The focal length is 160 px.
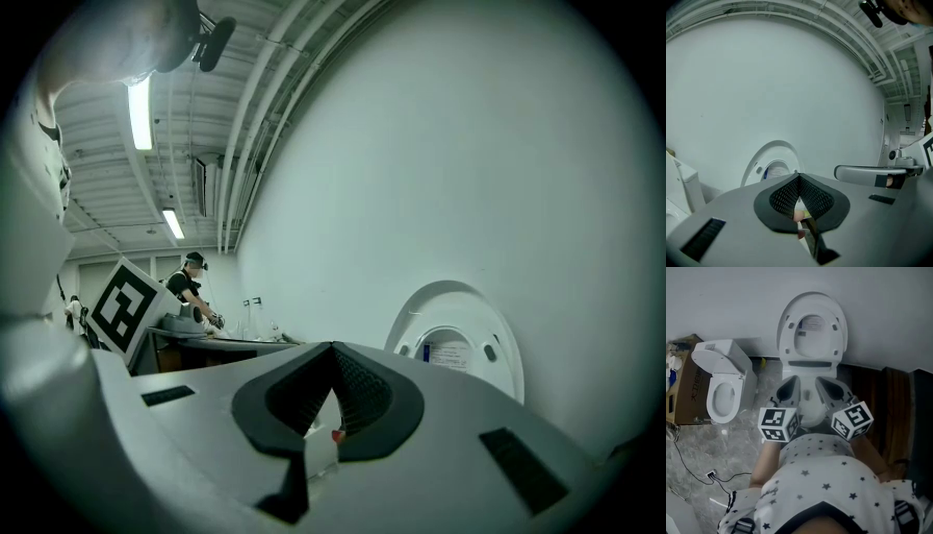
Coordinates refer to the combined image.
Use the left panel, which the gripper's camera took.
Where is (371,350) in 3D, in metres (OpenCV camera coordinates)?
(0.025, 0.053, 0.089)

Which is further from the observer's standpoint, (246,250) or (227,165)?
(246,250)

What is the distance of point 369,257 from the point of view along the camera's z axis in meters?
0.682

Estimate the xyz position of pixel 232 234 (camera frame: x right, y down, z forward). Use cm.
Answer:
(-229.6, -71.2, 325.9)

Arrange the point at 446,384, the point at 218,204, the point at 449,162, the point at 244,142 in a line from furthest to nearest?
the point at 218,204 > the point at 244,142 > the point at 449,162 > the point at 446,384

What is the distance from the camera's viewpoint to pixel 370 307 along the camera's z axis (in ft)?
2.248

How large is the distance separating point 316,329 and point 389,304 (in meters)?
0.628

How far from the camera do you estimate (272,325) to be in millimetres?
1450

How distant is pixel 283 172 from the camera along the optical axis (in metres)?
1.342

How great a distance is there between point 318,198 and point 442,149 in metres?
0.717

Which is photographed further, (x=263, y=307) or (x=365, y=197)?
(x=263, y=307)

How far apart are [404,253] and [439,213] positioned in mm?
188

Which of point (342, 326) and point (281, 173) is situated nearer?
point (342, 326)

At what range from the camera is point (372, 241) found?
0.660 metres

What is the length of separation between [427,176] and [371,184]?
250mm

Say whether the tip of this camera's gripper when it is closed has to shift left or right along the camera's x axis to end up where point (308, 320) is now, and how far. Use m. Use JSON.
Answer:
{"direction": "left", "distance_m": 0.168}

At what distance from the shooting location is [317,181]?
3.098 feet

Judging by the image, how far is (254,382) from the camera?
0.186ft

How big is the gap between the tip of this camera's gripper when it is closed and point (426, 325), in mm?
447

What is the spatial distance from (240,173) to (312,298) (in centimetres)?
168.2

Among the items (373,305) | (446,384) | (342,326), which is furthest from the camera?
(342,326)

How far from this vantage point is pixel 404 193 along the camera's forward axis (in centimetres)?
53.3

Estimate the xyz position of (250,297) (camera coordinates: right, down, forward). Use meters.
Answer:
(-1.518, 0.616, 2.748)

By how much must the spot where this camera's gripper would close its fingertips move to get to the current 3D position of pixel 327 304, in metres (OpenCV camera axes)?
(-0.015, 0.181, 0.822)

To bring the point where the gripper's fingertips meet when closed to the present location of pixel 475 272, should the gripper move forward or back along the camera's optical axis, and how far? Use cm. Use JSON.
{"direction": "forward", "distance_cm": 25.7}

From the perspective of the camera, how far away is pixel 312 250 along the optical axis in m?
1.035

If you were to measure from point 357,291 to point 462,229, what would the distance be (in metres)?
0.502
